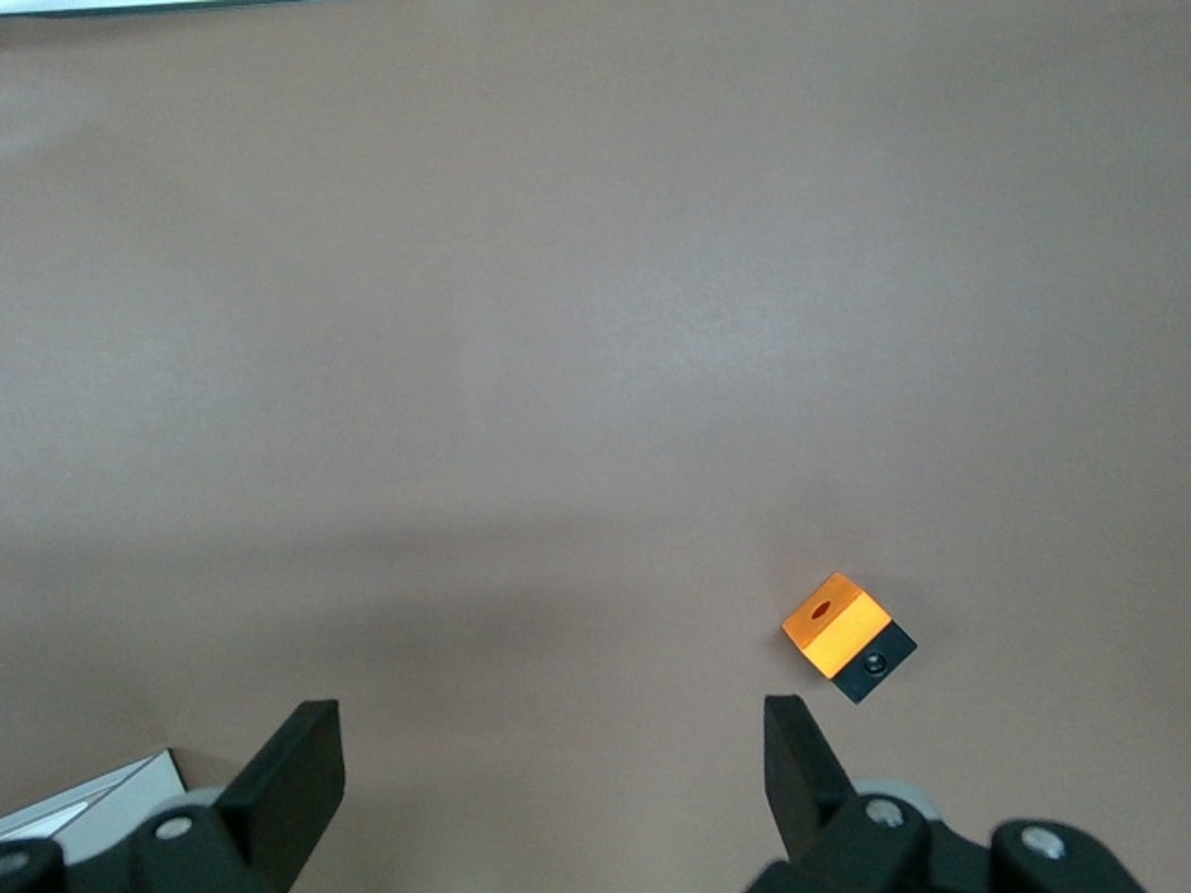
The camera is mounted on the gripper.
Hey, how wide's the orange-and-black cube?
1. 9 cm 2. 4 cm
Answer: 1
